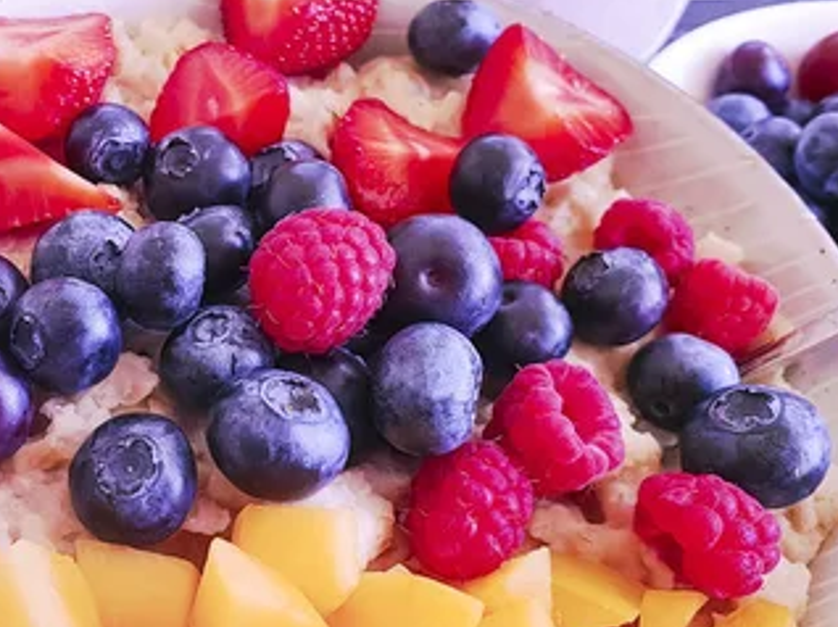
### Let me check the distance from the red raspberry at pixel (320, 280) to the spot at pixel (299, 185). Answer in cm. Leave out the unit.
2.5

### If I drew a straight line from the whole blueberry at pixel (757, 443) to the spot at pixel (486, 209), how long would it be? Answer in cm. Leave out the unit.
4.7

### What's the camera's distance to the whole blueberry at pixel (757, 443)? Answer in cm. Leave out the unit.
26.3

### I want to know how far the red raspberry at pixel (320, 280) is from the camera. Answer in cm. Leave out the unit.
26.1

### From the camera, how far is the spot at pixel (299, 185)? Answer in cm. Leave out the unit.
28.2

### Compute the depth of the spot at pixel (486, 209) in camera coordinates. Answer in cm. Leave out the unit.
28.5

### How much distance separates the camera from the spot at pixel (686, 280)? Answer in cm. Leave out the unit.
28.7

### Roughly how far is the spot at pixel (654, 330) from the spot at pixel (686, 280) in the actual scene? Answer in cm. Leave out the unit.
0.8

